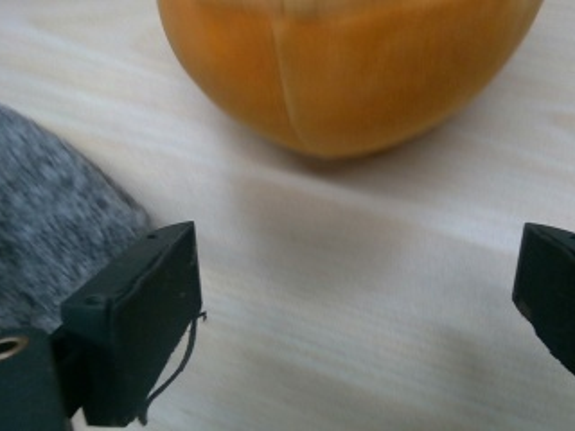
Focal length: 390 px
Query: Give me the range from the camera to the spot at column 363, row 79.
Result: Close to 9.0 cm.
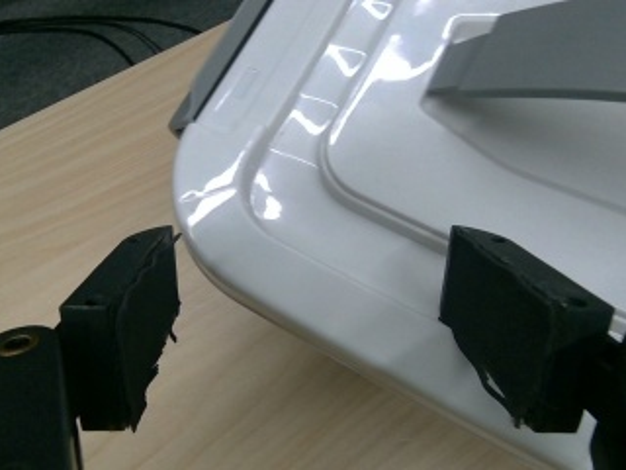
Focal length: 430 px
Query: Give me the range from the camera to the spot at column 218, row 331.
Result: Close to 23.0 cm.
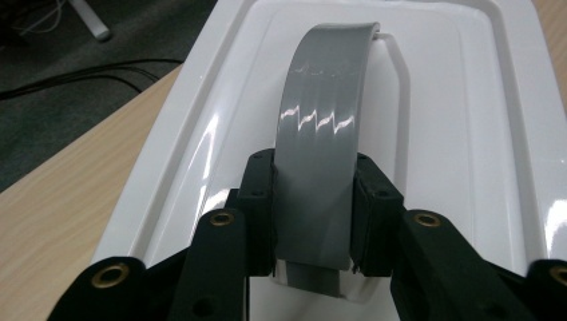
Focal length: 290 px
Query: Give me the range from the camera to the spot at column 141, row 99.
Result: Close to 32.6 cm.
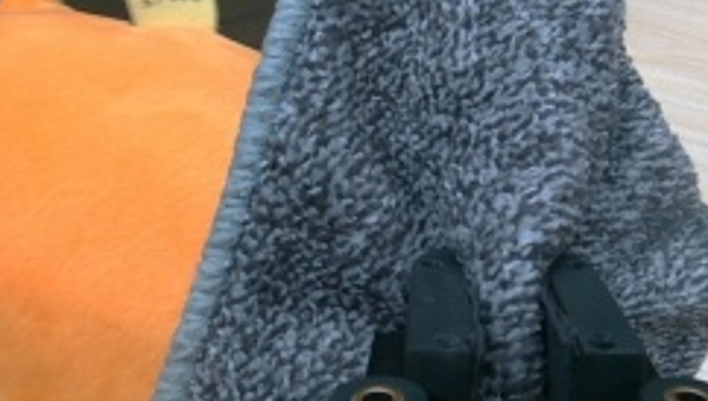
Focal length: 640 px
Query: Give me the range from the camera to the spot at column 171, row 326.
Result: Close to 10.4 cm.
